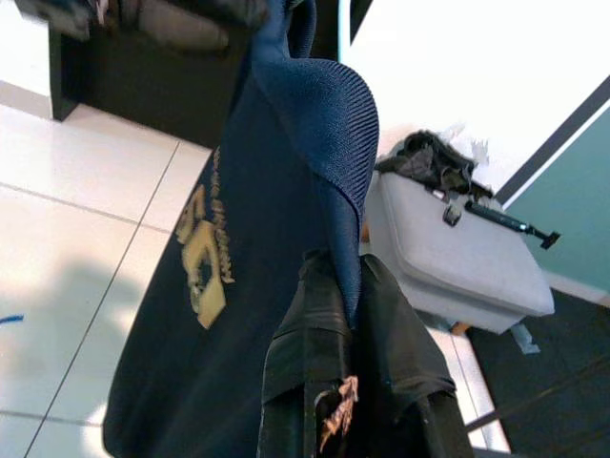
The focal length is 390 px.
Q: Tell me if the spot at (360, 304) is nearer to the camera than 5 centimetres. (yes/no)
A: No.
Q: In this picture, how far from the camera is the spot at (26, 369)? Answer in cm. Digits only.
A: 76.7
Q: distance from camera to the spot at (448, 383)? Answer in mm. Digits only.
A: 62
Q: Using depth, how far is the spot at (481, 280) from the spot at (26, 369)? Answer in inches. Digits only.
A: 40.9
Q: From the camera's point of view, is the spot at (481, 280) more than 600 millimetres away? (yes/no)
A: Yes.
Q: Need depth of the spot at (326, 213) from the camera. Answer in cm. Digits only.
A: 8.9
